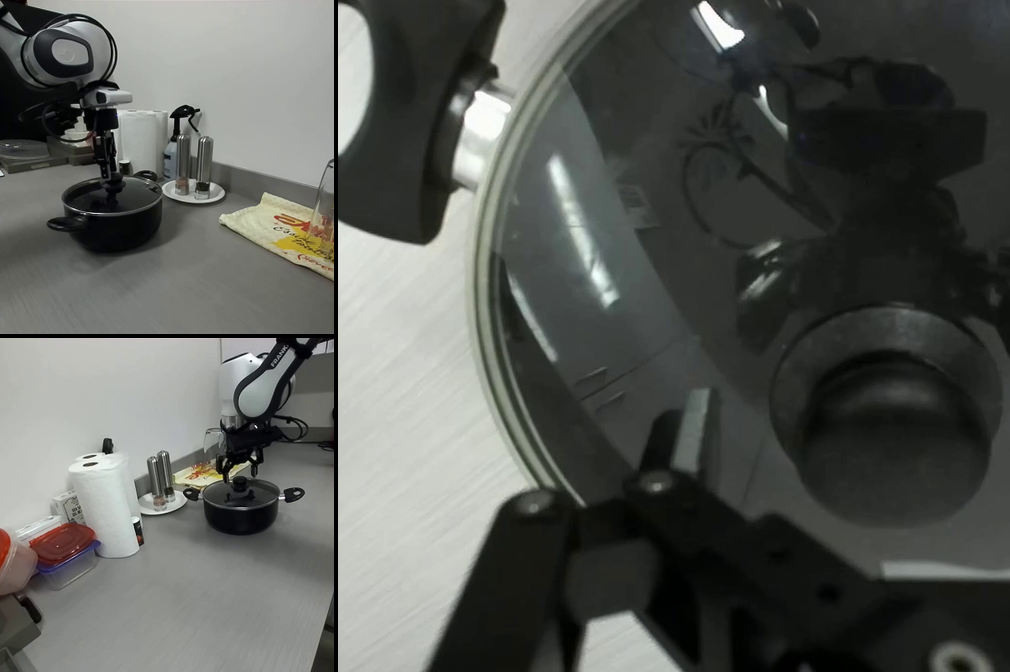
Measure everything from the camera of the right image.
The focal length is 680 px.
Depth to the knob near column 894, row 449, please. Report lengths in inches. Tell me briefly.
The z-distance from the camera to the knob near column 894, row 449 is 6.4in.
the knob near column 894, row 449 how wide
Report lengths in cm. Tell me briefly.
Width-wise, the knob near column 894, row 449 comes in at 4.4cm.
